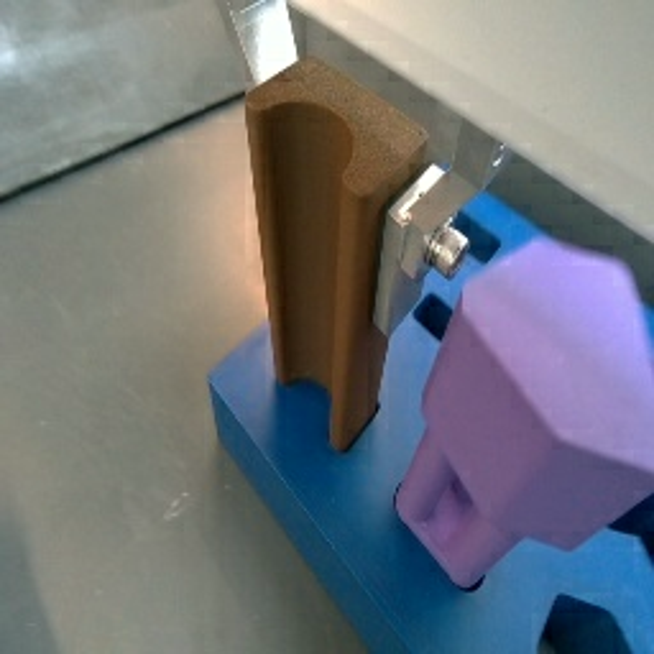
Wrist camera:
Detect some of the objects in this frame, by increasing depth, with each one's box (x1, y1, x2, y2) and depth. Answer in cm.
purple plastic block: [396, 240, 654, 588], 9.8 cm
blue board with holes: [209, 194, 654, 654], 18.0 cm

